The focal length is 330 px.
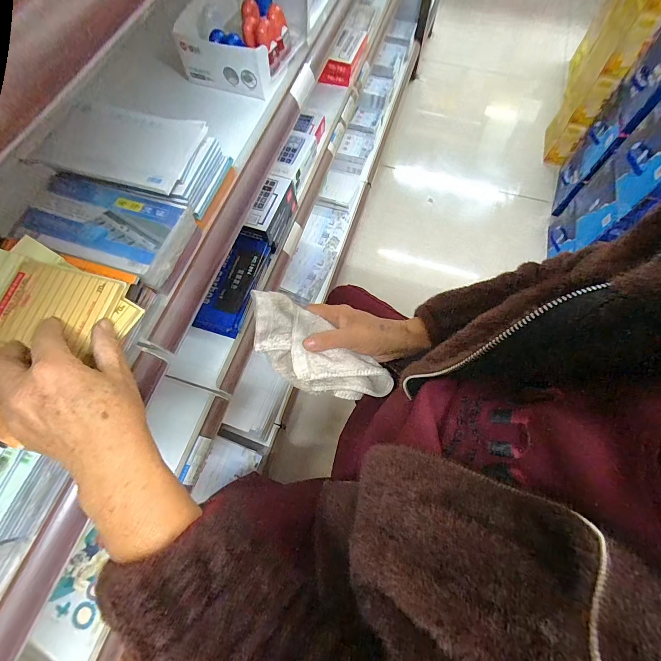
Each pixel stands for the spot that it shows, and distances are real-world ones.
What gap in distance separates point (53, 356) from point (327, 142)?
80.9 cm

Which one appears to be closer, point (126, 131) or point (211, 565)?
point (211, 565)

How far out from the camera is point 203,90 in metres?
0.55

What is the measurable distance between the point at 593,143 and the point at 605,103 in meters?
0.21

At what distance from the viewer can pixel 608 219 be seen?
3.113ft

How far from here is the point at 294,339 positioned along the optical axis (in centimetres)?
38.8

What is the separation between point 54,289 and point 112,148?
0.19 m

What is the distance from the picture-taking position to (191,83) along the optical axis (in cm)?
55.6

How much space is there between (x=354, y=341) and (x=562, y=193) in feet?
4.73

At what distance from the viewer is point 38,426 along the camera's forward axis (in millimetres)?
225

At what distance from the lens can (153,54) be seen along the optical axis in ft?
1.86

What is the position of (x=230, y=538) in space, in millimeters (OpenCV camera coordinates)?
(-71, 148, 236)

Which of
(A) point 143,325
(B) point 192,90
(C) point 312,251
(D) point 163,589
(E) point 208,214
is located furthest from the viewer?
(C) point 312,251

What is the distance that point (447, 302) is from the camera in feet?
1.31

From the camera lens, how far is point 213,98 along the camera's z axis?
1.823ft

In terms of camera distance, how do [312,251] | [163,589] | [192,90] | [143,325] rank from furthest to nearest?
[312,251]
[192,90]
[143,325]
[163,589]

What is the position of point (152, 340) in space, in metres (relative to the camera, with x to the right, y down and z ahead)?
(-0.202, 0.011, 0.375)

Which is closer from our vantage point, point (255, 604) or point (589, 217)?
point (255, 604)

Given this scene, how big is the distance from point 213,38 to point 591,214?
1.16 m

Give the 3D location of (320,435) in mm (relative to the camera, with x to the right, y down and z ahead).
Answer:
(-32, 346, 1093)

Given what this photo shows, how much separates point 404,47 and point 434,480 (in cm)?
177.2

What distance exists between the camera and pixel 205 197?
40.6 centimetres

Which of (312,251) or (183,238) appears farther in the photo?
(312,251)
